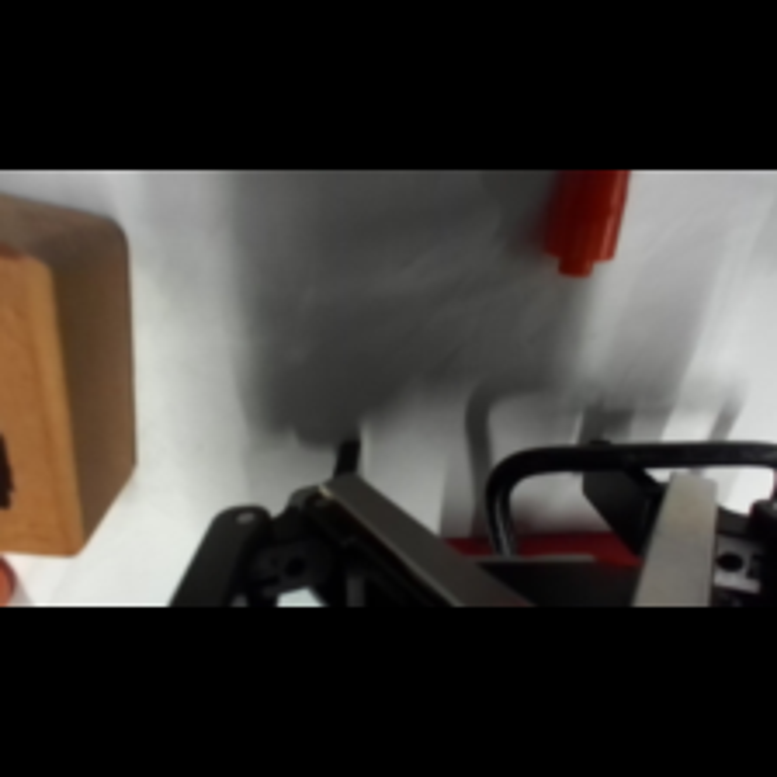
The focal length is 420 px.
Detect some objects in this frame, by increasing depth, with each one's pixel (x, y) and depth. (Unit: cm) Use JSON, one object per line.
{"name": "brown wooden block", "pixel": [67, 417], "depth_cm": 10.3}
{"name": "red plastic object", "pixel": [587, 209], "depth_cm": 10.7}
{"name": "red plastic object", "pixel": [605, 549], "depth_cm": 17.4}

